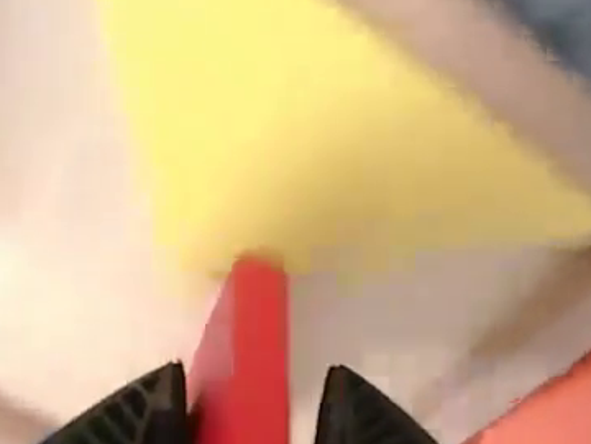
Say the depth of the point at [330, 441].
11.0 centimeters, roughly.
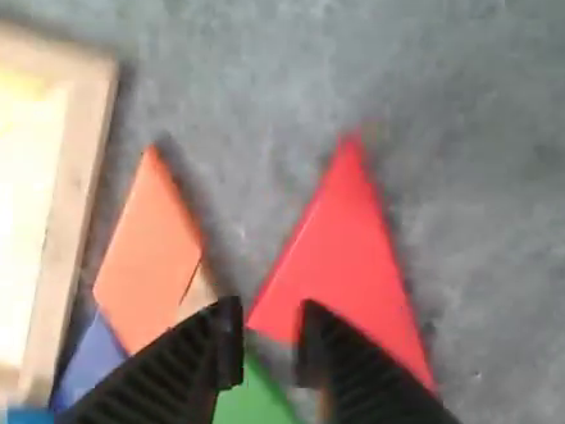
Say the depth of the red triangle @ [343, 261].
16.9 centimeters, roughly.
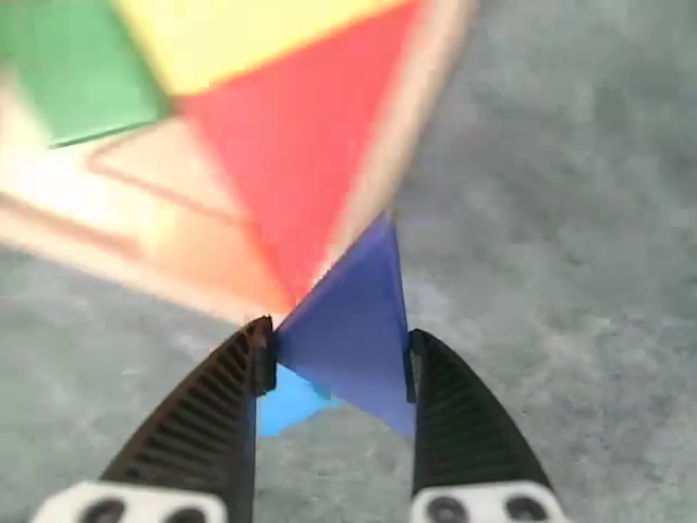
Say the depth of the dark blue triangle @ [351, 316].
11.5 centimeters, roughly.
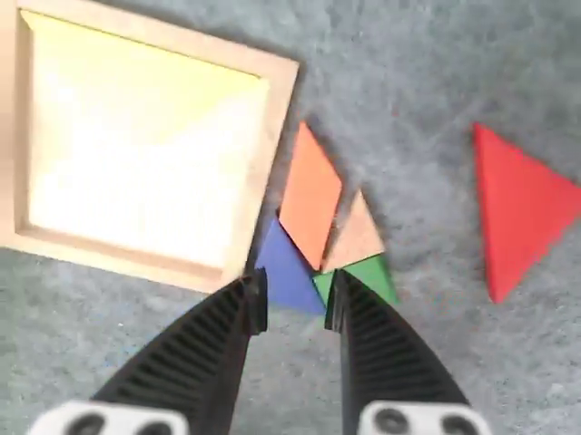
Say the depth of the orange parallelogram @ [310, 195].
19.3 centimeters, roughly.
